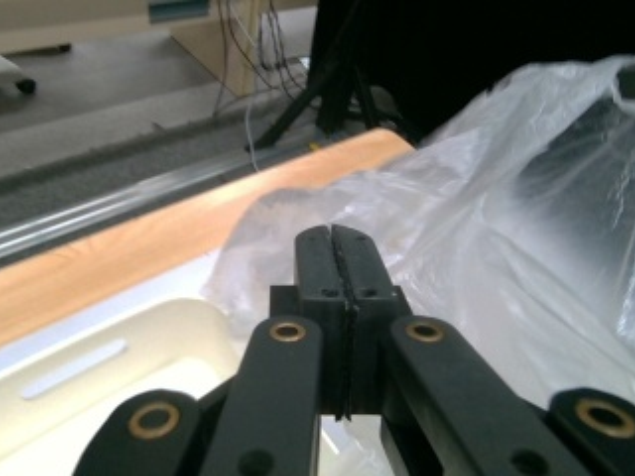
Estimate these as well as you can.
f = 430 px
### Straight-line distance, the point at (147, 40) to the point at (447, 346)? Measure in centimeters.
Roughly 215.4 cm.

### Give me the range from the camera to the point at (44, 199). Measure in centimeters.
Maybe 119.6 cm.

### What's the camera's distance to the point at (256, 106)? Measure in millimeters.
About 1707 mm.

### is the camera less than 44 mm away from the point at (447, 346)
no

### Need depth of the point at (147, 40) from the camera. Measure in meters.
Roughly 1.866 m.

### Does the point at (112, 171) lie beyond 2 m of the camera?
no

